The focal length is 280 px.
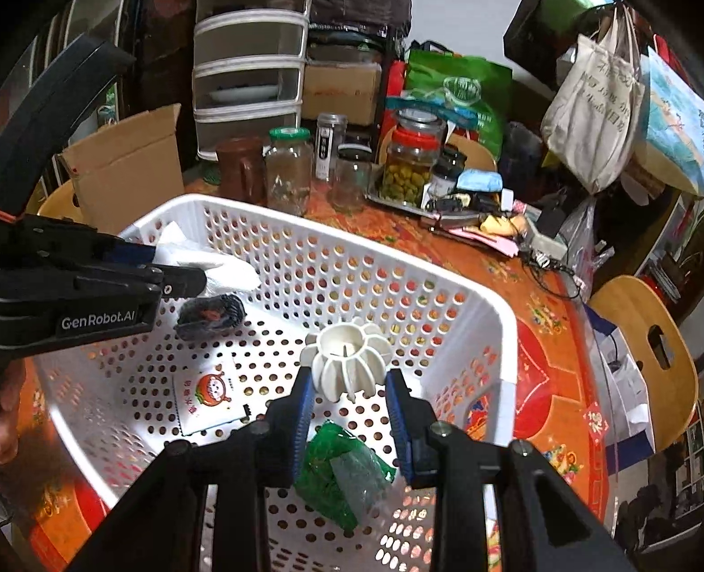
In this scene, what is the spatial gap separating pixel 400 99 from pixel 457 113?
19.3 centimetres

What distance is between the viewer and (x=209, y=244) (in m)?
0.250

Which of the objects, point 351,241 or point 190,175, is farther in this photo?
point 190,175

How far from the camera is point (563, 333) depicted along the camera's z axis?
323 mm

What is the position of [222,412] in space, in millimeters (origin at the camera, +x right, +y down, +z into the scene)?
(-108, 104, 193)

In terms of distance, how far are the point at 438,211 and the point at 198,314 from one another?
16.11 inches

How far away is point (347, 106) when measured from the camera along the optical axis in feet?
2.428

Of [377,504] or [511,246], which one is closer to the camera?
[377,504]

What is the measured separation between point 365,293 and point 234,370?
0.135 metres

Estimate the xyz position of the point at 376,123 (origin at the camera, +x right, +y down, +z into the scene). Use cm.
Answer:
(8.1, -54.4, 80.4)

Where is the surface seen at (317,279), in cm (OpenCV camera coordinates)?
(-2.8, -0.6, 22.4)

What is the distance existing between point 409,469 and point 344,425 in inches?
6.08

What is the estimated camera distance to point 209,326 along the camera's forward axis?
225mm

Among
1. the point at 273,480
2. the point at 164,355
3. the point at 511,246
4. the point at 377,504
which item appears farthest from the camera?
the point at 511,246

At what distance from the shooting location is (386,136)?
0.834 metres

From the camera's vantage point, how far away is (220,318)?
22.9cm

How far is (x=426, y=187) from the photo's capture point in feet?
1.511

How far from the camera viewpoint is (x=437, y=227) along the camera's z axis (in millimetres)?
450

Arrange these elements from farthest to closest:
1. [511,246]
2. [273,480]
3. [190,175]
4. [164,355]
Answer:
[190,175] → [511,246] → [164,355] → [273,480]

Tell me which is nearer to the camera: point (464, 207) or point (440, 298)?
point (440, 298)

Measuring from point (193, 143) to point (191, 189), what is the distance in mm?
172

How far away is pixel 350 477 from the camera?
0.158 metres

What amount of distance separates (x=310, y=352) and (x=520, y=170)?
3.464ft
